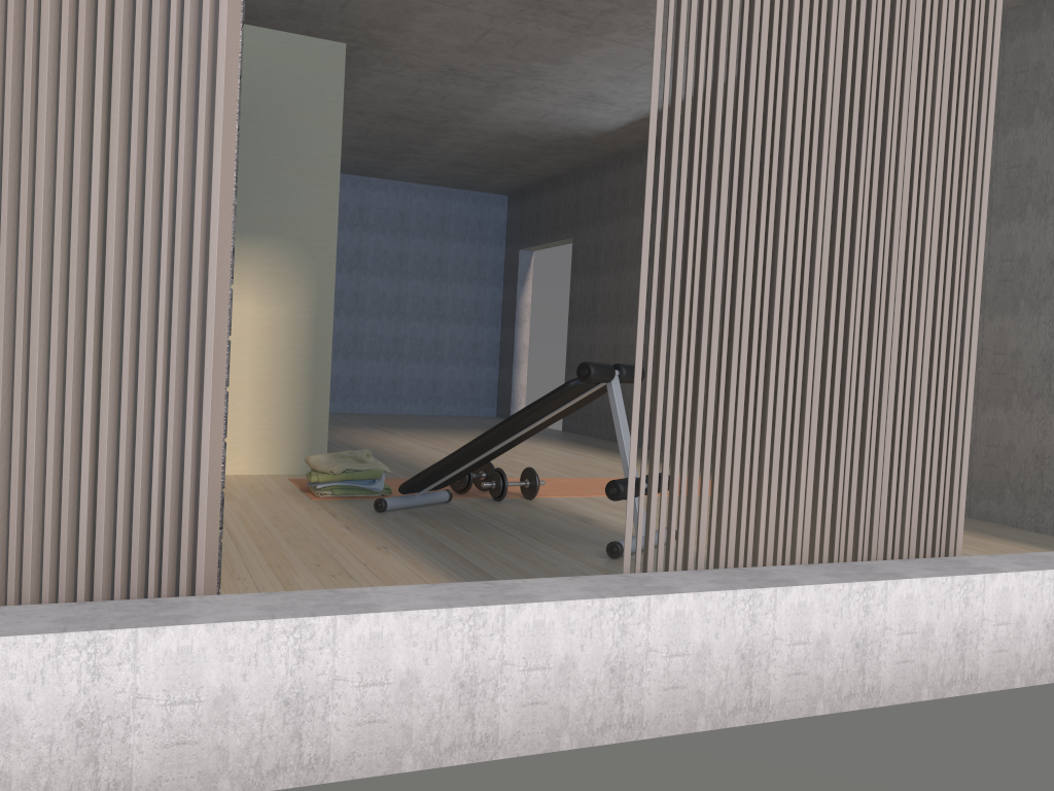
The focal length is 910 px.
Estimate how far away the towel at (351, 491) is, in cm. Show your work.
Edge pixels: (312, 493), (392, 489)
Real size ≈ 41.5 cm
Size in pixels = √((392 − 312)² + (493 − 489)²) = 80 px
Depth = focal length × real size / size in pixels = 910 × 41.5 / 80 = 472.1 cm
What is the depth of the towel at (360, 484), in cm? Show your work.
Edge pixels: (311, 487), (385, 477)
Real size ≈ 38.7 cm
Size in pixels = √((385 − 311)² + (487 − 477)²) = 75 px
Depth = focal length × real size / size in pixels = 910 × 38.7 / 75 = 469.6 cm
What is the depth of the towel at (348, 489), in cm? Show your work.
Edge pixels: (315, 493), (391, 489)
Real size ≈ 39.7 cm
Size in pixels = √((391 − 315)² + (493 − 489)²) = 76 px
Depth = focal length × real size / size in pixels = 910 × 39.7 / 76 = 475.4 cm
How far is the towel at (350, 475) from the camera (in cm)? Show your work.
Edge pixels: (306, 476), (382, 475)
Real size ≈ 39.5 cm
Size in pixels = √((382 − 306)² + (476 − 475)²) = 76 px
Depth = focal length × real size / size in pixels = 910 × 39.5 / 76 = 473.0 cm
